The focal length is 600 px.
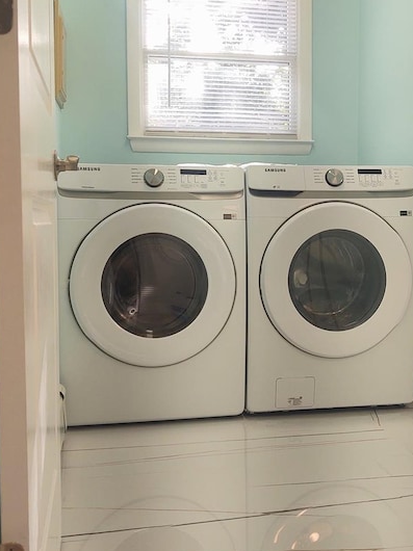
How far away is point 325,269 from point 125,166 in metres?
0.80

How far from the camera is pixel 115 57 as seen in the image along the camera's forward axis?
2.93 meters

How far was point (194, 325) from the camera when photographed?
2.09 m

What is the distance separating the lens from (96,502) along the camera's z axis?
160 centimetres

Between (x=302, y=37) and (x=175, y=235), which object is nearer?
(x=175, y=235)

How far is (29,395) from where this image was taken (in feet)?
2.69

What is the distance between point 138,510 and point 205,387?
2.19ft

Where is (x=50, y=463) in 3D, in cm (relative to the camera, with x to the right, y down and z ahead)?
(-28, 34, 115)

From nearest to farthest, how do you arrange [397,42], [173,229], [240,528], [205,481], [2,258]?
[2,258] < [240,528] < [205,481] < [173,229] < [397,42]

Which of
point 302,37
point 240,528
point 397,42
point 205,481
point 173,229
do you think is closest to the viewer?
point 240,528

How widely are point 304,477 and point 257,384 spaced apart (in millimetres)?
522

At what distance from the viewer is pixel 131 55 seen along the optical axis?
9.58 ft

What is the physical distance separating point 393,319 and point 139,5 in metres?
1.94

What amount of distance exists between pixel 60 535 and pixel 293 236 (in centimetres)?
119

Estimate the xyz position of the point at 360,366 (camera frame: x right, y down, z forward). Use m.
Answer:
(0.57, 0.34, 2.21)

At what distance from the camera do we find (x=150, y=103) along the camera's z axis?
9.91 ft

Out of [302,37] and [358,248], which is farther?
[302,37]

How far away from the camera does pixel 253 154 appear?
3.05m

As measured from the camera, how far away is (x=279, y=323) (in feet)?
6.97

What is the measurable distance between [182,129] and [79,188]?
1.11 m

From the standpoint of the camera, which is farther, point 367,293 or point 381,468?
point 367,293

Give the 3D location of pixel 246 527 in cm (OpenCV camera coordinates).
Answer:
(9, 59, 144)

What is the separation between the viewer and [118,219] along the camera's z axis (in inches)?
80.1
